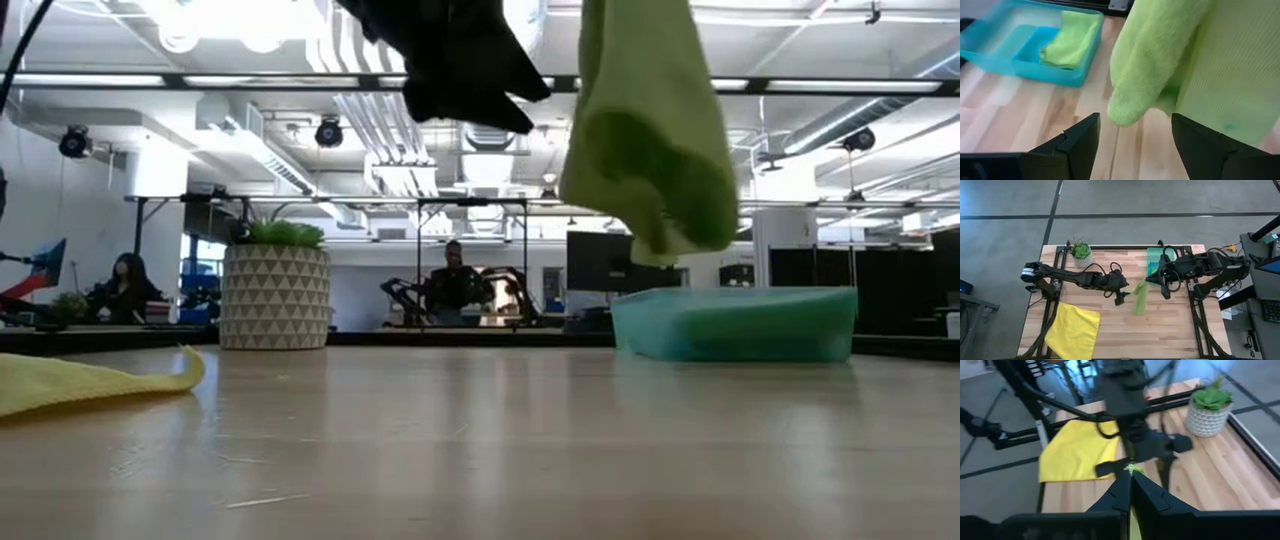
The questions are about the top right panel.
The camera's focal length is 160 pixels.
(1) I need to know whether the bin at pixel [990, 47] is less than 90 cm from the hand's fingertips. Return a boolean.
Solution: True
